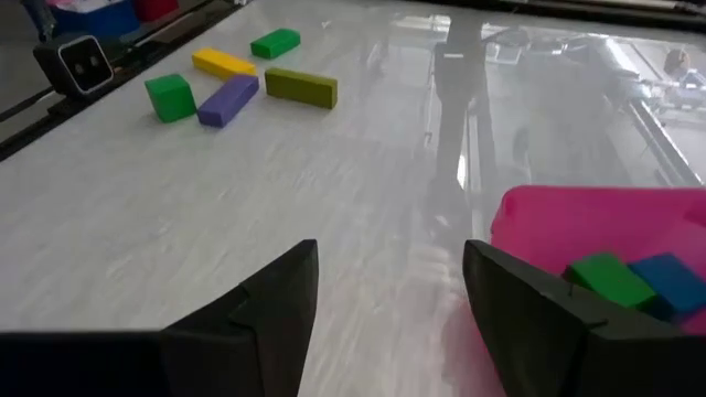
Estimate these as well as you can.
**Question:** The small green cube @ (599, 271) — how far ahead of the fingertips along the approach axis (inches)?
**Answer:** 2.6 inches.

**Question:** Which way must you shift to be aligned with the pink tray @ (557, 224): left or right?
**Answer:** Right.

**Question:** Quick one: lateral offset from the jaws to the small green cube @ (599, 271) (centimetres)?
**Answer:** Right: 11.6 centimetres.

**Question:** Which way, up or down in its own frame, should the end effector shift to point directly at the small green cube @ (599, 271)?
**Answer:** Down.

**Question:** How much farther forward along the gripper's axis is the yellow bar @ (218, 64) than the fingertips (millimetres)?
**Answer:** 319 millimetres.

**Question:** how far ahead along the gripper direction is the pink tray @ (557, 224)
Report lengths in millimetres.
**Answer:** 76 millimetres.

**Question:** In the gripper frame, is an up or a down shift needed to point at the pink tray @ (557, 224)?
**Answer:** Down.

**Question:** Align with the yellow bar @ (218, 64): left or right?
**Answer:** Left.

